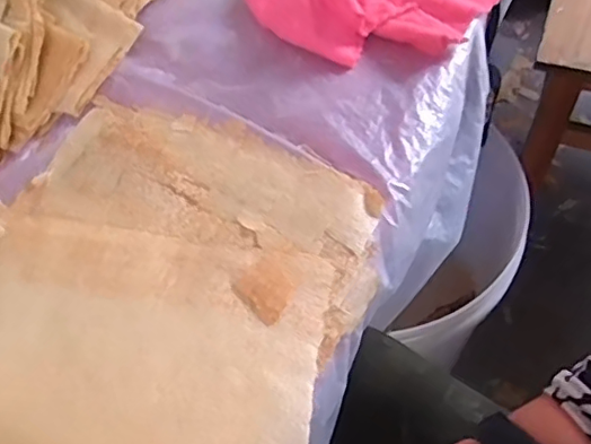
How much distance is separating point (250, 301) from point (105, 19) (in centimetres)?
37.0

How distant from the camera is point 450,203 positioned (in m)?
0.703

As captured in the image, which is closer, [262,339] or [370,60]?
[262,339]

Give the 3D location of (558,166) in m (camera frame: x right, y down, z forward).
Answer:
(0.584, -0.121, 1.423)

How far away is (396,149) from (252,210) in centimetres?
15.2

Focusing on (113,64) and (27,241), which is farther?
(113,64)

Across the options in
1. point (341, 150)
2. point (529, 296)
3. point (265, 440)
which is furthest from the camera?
point (529, 296)

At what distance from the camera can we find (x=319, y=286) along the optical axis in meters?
0.482

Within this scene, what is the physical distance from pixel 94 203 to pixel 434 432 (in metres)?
0.349

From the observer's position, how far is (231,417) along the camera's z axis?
40.9cm

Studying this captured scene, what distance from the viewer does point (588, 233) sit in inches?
50.85

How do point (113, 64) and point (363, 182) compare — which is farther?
point (113, 64)

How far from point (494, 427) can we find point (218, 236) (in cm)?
26.4

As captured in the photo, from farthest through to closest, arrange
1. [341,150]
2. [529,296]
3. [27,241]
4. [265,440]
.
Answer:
[529,296], [341,150], [27,241], [265,440]

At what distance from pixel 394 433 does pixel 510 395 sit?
68.3cm

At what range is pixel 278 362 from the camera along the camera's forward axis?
44.0 cm

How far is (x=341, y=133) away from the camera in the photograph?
1.966 ft

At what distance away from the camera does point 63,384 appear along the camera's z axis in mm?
429

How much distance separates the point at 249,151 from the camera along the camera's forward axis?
58.0cm

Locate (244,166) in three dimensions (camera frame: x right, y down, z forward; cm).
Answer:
(-4.6, -4.9, 57.0)

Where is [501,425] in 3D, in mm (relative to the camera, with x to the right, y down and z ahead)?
(116, 114, 351)

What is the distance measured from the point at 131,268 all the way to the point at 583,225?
107.9 cm

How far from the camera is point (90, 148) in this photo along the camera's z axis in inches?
23.08
